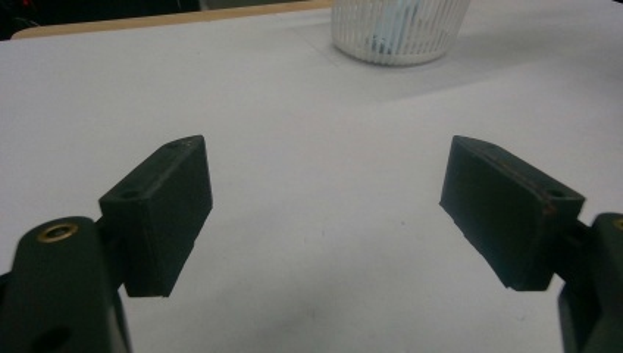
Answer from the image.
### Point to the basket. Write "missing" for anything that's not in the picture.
<397, 33>

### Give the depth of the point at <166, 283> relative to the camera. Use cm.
7.5 centimetres

